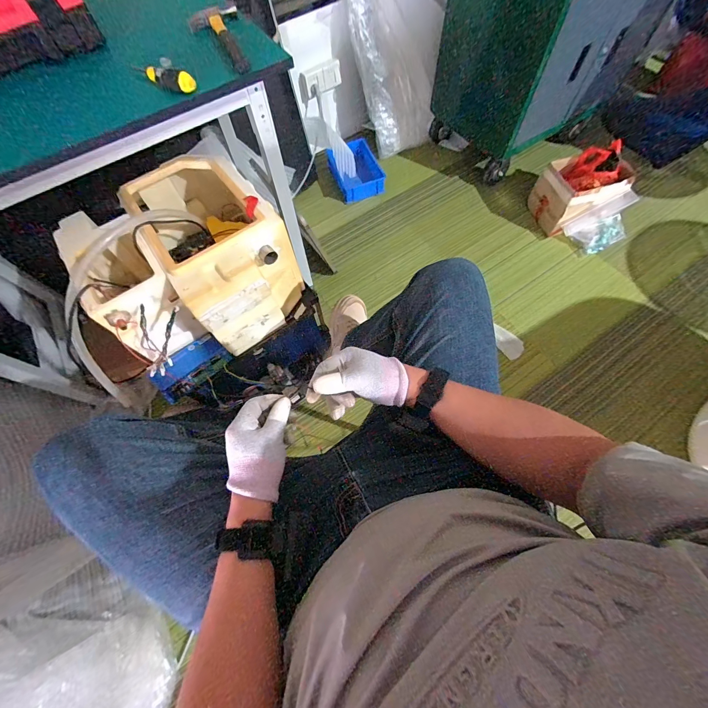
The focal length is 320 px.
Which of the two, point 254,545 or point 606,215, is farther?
point 606,215

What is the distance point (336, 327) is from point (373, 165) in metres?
0.959

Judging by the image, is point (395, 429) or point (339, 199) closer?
point (395, 429)

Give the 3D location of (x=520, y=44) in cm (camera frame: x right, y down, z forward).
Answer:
(56.7, -105.3, 108.0)

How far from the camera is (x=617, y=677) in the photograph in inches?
5.79

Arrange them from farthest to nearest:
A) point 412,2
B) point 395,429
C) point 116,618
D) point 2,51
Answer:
1. point 412,2
2. point 116,618
3. point 2,51
4. point 395,429

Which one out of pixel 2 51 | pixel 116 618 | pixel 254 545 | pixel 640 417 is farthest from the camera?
pixel 640 417

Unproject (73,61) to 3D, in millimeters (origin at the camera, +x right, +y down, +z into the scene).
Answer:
(-549, -574, 623)

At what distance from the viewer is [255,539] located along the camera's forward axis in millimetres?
330

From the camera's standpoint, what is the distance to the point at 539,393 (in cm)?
108.3

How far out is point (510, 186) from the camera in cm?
138.7

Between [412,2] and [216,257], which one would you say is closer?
[216,257]

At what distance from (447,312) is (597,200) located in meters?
1.179

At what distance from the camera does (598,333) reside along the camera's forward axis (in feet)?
3.746

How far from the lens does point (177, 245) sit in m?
0.832

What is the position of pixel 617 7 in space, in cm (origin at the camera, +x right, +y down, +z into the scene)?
(88.0, -115.6, 106.0)

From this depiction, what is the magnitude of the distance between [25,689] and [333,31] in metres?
2.013

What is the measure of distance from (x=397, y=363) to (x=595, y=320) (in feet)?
3.693

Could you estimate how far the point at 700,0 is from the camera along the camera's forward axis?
118.6 centimetres

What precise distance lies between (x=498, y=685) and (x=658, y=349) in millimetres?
1320

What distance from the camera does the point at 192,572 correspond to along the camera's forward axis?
35.6cm

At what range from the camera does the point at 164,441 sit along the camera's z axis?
16.33 inches

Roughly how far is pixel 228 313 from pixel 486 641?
574 mm
